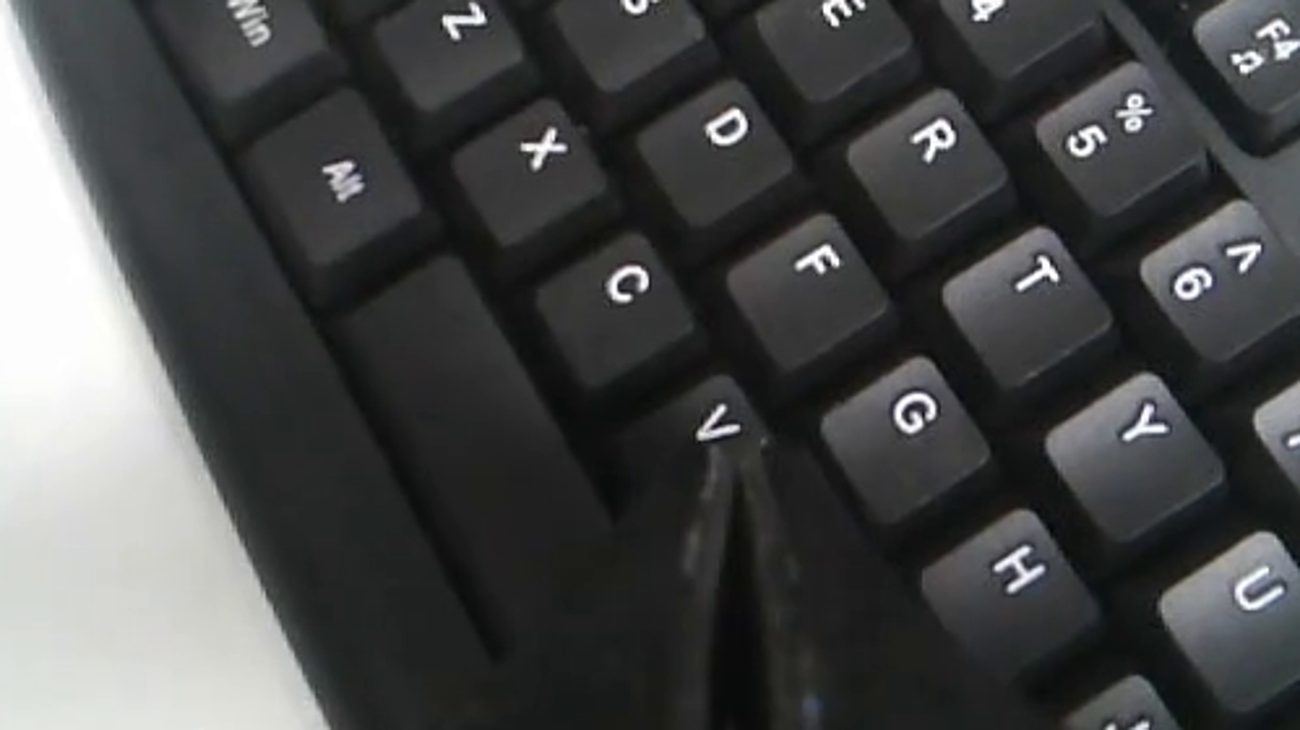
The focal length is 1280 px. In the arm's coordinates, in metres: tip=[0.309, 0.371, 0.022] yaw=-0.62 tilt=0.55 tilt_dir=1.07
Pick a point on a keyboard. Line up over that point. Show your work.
Keyboard: at (582, 76)
Going straight down, the gripper lands at: (739, 592)
Offset right in the picture ≈ -0.018 m
Offset up in the picture ≈ 0.057 m
Picture right, in the arm's axes = (cos(yaw), sin(yaw)) = (cos(-0.62), sin(-0.62)) = (0.814, -0.581)
Picture up, in the arm's axes = (-sin(yaw), cos(yaw)) = (0.581, 0.814)
Move = offset right * picture right + offset up * picture up = -0.018 * (0.814, -0.581) + 0.057 * (0.581, 0.814) = (0.018, 0.057) m
Target = tip + move = (0.309, 0.371) + (0.018, 0.057) = (0.327, 0.428) m
Distance to move = sqrt(0.018^2 + 0.057^2) = 0.060 m
Lined up before the move (within 0.02 m)? 0.060 >= 0.02, so no
